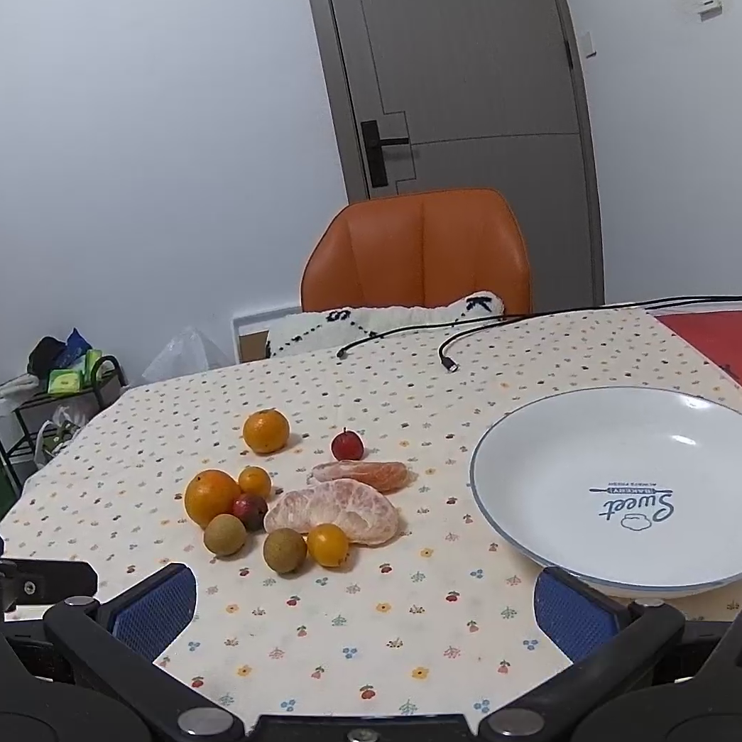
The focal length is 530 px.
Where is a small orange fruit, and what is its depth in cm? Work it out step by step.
Position in the image: (266, 429)
Endpoints: (244, 440), (287, 422)
Size in pixels = √((287 - 244)² + (440 - 422)²) = 47 px
Real size ≈ 4.0 cm
Depth = focal length × real size / size in pixels = 530 × 4.0 / 47 = 45.1 cm
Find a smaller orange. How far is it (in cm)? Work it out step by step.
Position in the image: (329, 548)
Endpoints: (328, 523), (328, 567)
Size in pixels = 567 - 523 = 44 px
Real size ≈ 2.6 cm
Depth = focal length × real size / size in pixels = 530 × 2.6 / 44 = 31.3 cm
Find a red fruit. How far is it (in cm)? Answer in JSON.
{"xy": [345, 445], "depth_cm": 41.3}
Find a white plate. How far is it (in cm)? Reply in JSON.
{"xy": [629, 487], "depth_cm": 31.3}
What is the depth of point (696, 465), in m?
0.307
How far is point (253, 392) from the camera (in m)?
0.591
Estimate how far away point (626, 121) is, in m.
1.253
